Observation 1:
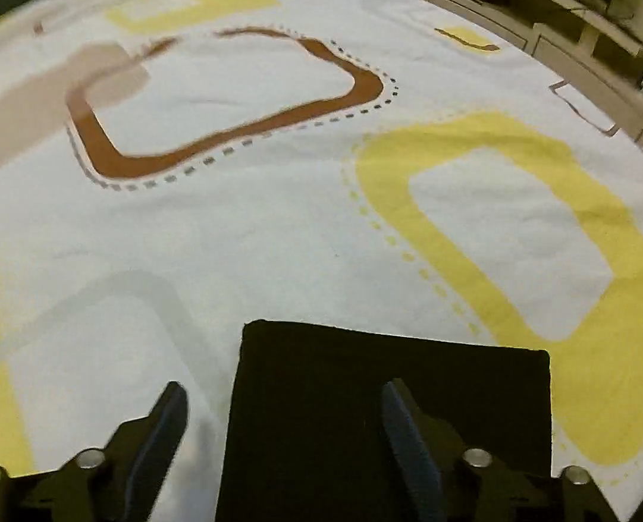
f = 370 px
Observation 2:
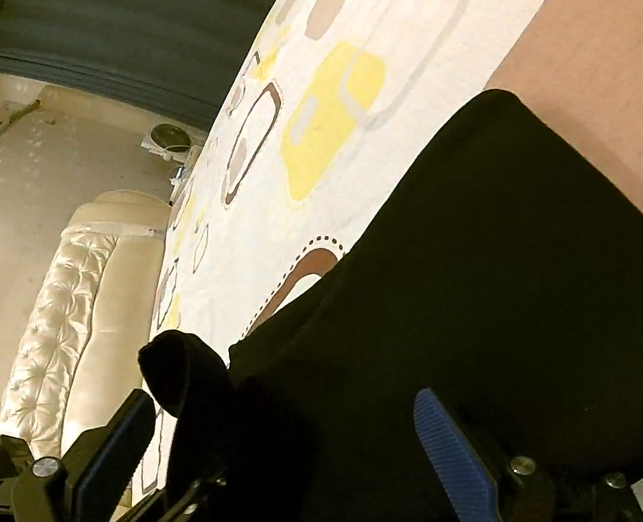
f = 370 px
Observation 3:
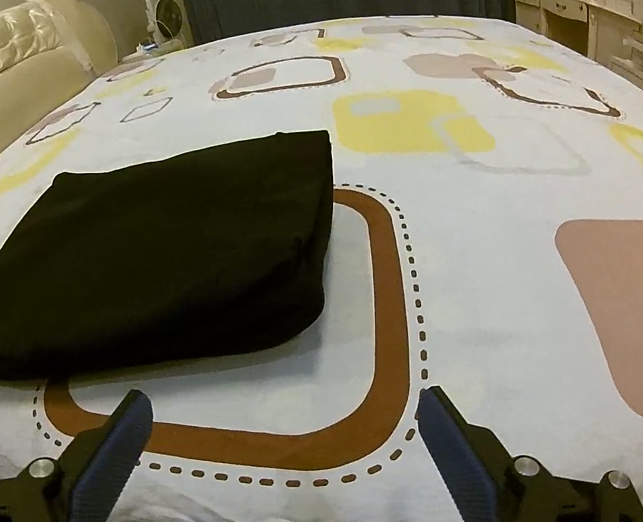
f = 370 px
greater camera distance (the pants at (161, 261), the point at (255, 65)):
point at (255, 65)
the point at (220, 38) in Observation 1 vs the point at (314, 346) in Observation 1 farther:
point at (220, 38) in Observation 1
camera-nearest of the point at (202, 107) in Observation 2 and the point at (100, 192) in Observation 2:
point at (100, 192) in Observation 2
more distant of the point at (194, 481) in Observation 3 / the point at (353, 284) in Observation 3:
point at (353, 284) in Observation 3
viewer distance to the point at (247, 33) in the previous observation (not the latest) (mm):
2352
